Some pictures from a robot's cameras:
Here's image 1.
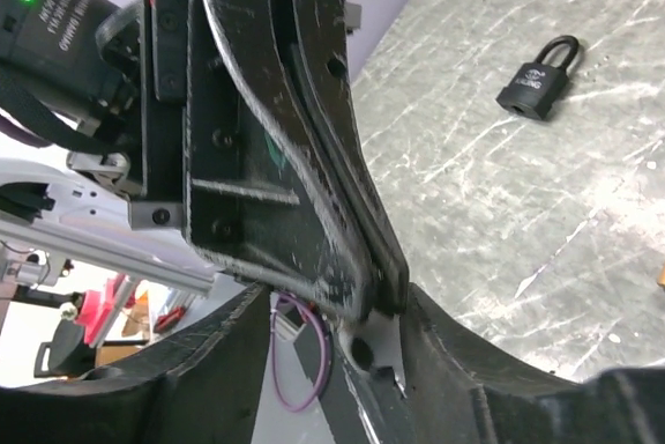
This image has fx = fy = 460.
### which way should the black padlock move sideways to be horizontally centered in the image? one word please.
left

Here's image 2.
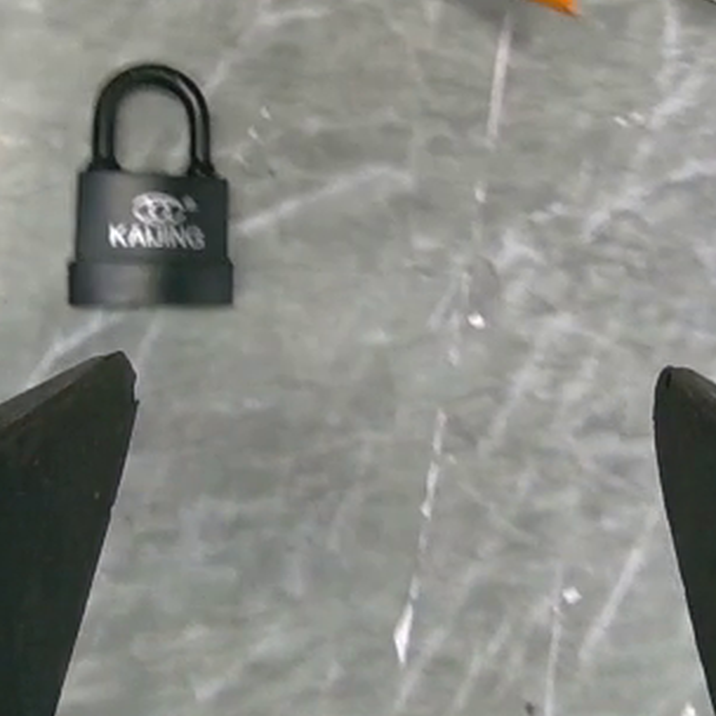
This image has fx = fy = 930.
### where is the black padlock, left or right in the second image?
left

